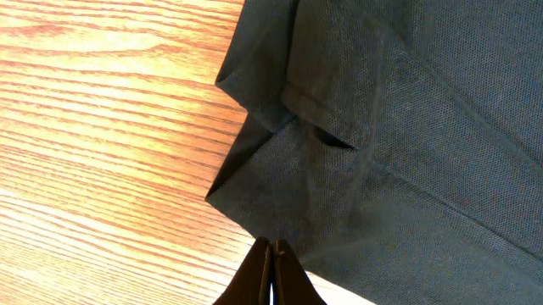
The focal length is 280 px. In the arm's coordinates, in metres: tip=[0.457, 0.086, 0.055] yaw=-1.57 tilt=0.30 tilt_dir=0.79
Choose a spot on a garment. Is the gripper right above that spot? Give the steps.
Garment: pixel (382, 170)
Spot straight below the gripper: (293, 188)
Gap right in the picture: about 0.045 m
Gap up in the picture: about 0.014 m
Picture right, in the arm's axes = (cos(yaw), sin(yaw)) = (cos(-1.57), sin(-1.57)) = (0.001, -1.000)
Picture up, in the arm's axes = (-sin(yaw), cos(yaw)) = (1.000, 0.001)
Move = gap right * picture right + gap up * picture up = 0.045 * (0.001, -1.000) + 0.014 * (1.000, 0.001) = (0.014, -0.045) m
New position = tip + move = (0.457, 0.086) + (0.014, -0.045) = (0.471, 0.041) m
Distance to move = sqrt(0.014^2 + (-0.045)^2) = 0.047 m
Lined up (within 0.02 m)? 0.047 >= 0.02, so no
